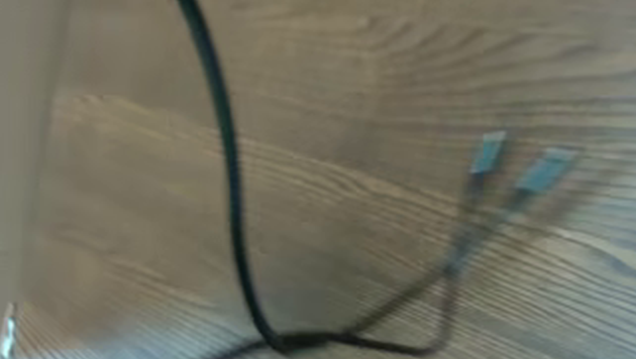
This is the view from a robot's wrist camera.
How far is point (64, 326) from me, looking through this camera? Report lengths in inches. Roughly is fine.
Maybe 31 in.
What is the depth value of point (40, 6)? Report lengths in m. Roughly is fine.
It's roughly 0.80 m from the lens.
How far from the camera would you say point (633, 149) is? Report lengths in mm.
Somewhere near 382 mm.
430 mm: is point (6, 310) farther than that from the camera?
yes
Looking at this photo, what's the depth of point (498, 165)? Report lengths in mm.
It's about 438 mm away.
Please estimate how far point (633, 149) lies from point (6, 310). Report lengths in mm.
The distance is about 793 mm.
